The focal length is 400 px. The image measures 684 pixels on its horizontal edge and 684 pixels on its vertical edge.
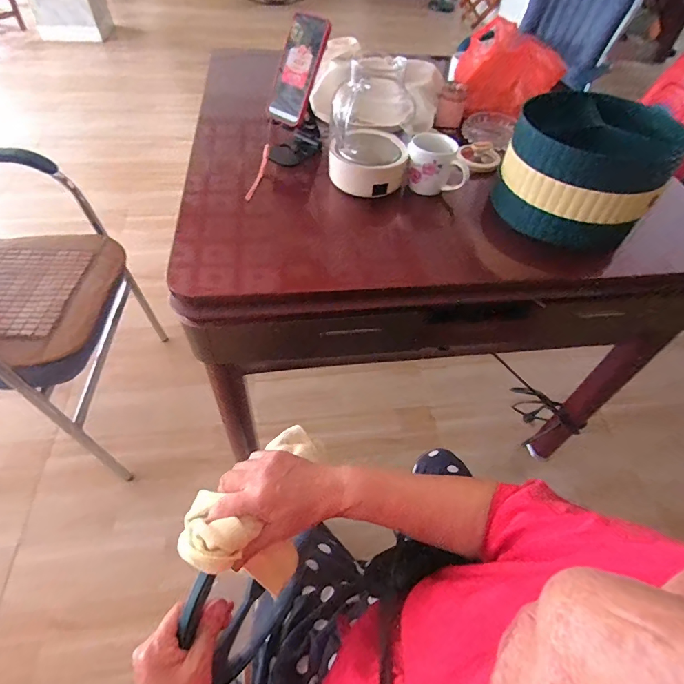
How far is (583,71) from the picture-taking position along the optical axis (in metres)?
1.863

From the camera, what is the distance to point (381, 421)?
4.433 ft

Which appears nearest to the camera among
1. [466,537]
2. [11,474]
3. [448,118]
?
[466,537]

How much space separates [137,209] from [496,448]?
1.818 metres

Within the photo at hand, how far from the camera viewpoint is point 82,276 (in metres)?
0.975

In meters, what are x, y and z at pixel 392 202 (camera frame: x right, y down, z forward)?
(0.095, -0.257, 0.751)

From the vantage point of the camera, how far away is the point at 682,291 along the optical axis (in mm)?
632

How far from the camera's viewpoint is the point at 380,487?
0.412 metres

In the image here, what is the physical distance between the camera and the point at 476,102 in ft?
3.087

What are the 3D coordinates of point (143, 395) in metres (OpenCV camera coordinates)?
(-0.631, 0.172, 1.282)

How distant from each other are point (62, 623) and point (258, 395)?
71.3 cm

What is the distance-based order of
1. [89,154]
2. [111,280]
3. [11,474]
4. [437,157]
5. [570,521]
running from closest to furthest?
[570,521] → [437,157] → [111,280] → [11,474] → [89,154]

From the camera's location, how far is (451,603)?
33.0 centimetres

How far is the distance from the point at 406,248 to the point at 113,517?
101.4 cm

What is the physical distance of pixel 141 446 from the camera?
1.155m

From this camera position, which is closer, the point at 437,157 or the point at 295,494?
the point at 295,494

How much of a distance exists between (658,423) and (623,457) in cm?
14.4

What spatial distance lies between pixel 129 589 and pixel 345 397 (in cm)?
77.5

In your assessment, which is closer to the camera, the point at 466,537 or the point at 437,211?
the point at 466,537

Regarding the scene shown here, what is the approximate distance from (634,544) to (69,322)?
104.0 cm

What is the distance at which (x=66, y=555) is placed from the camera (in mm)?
984

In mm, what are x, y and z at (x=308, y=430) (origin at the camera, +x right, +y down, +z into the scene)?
(-109, 295, 1335)
